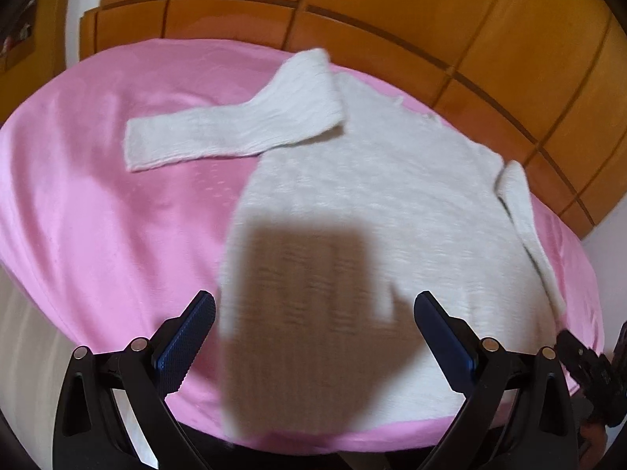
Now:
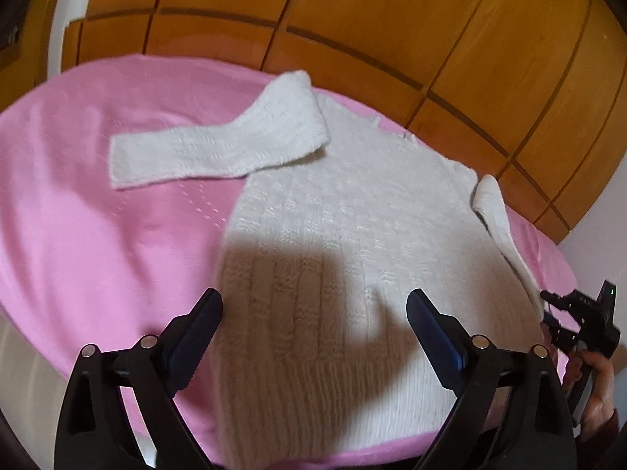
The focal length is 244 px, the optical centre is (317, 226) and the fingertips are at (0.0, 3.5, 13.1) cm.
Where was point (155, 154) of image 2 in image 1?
[170, 136]
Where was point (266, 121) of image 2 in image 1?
[282, 100]
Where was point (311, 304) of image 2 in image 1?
[323, 275]
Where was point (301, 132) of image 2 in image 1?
[317, 110]
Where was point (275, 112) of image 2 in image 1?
[291, 90]
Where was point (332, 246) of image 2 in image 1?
[345, 220]
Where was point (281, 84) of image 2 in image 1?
[297, 62]
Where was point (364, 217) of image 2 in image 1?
[380, 195]
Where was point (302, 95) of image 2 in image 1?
[318, 74]
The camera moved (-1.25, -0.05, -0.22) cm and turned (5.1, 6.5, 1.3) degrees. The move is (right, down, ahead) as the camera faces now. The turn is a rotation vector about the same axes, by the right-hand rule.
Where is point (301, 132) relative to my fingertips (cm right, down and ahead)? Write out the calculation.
Same point in image 1: (317, 110)
Lens distortion: too large to triangulate
Depth by eye ≈ 25.0 cm
Right of the camera ≈ -1.8 cm
Down from the camera ≈ -10.2 cm
From the fingertips = (right, down, depth) - fingertips = (-1.8, -10.2, 25.0) - (0.0, 3.5, 13.1) = (-1.8, -13.7, 11.9) cm
If I closed now, would that point be between the fingertips? no
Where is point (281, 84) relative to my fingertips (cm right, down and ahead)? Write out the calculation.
Same point in image 1: (297, 62)
Lens distortion: too large to triangulate
Depth by eye ≈ 27.4 cm
Right of the camera ≈ -4.7 cm
Down from the camera ≈ -18.4 cm
From the fingertips = (right, down, depth) - fingertips = (-4.7, -18.4, 27.4) - (0.0, 3.5, 13.1) = (-4.7, -21.9, 14.3) cm
If I closed now, would that point be between the fingertips? no
